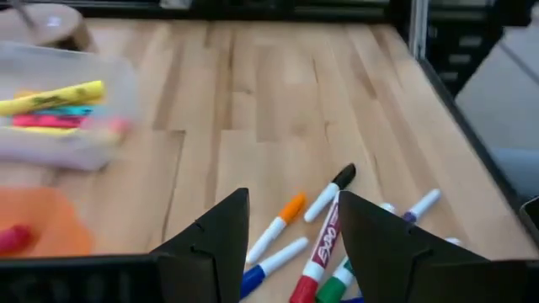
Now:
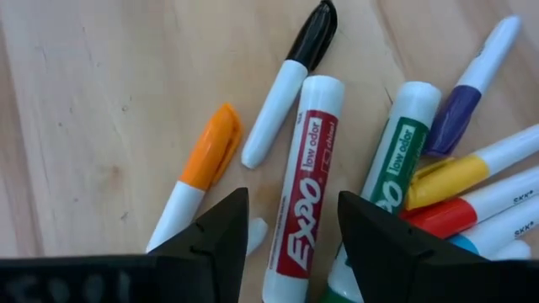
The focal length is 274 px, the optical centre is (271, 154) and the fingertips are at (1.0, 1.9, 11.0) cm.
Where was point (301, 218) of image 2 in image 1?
[326, 241]
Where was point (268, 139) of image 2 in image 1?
[317, 212]
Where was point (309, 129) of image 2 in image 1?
[336, 209]
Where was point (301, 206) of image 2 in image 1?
[327, 237]
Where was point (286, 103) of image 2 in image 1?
[328, 199]
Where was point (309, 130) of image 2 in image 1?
[336, 209]
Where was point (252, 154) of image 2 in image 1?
[309, 217]
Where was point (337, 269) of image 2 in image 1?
[339, 268]
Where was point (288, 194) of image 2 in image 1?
[322, 231]
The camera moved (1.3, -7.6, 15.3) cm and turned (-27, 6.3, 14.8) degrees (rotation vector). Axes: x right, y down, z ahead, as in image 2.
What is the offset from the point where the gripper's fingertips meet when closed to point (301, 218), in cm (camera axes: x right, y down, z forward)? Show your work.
Match in image 1: (326, 241)
Lens distortion: small
Corrected for the turn = (326, 241) rotated by (27, -6.3, -14.8) degrees = (297, 97)
Parallax in y = 97 - 218 = -121 px
Pixels from centre = 97 - 154 = -57 px
Depth = (focal length * move down - pixels from centre * move ahead) / parallax = (274 * (-7.6) - (-57) * 15.3) / (-121) = (-2082.4 - (-872.1)) / (-121) = -1210.3 / (-121) = 10.0 cm
Right of the camera = (x - centre x) * depth / focal length = (301 - 271) * 10.0 / 274 = 1.1 cm
Down from the camera = (y - centre y) * depth / focal length = (218 - 154) * 10.0 / 274 = 2.3 cm
Offset = (right, down, depth) - fingertips = (1.1, 2.3, 10.0) - (1.0, 1.9, 11.0) = (0.1, 0.4, -1.0) cm
Between the fingers? yes
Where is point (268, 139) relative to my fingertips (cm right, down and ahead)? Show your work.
Match in image 1: (317, 212)
Lens distortion: small
Corrected for the turn = (317, 212) rotated by (27, -6.3, -14.8) degrees = (283, 72)
Parallax in y = 72 - 139 = -67 px
Pixels from centre = 72 - 154 = -82 px
Depth = (focal length * move down - pixels from centre * move ahead) / parallax = (274 * (-7.6) - (-82) * 15.3) / (-67) = (-2082.4 - (-1254.6)) / (-67) = -827.8 / (-67) = 12.4 cm
Right of the camera = (x - centre x) * depth / focal length = (268 - 271) * 12.4 / 274 = -0.1 cm
Down from the camera = (y - centre y) * depth / focal length = (139 - 154) * 12.4 / 274 = -0.7 cm
Offset = (right, down, depth) - fingertips = (-0.1, -0.7, 12.4) - (1.0, 1.9, 11.0) = (-1.1, -2.6, 1.4) cm
Between the fingers? no
